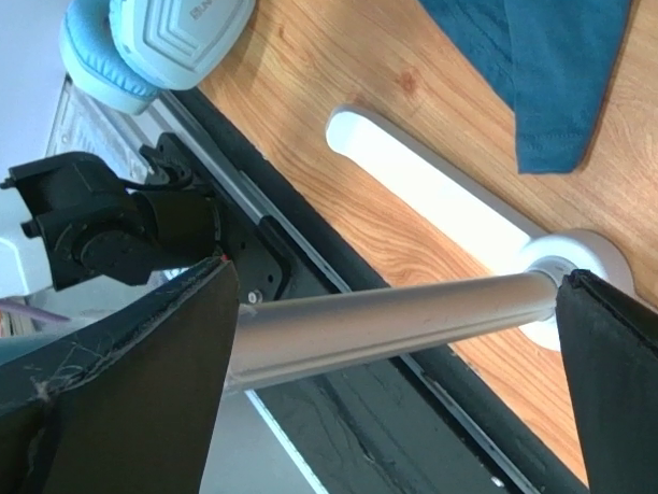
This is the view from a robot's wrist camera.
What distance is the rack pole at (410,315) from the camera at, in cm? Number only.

23.6

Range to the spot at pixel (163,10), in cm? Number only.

47.6

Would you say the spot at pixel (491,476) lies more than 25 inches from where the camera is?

no

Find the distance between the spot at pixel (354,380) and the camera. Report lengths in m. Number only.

0.478

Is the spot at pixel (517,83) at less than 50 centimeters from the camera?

yes

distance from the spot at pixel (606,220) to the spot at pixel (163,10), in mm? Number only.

324

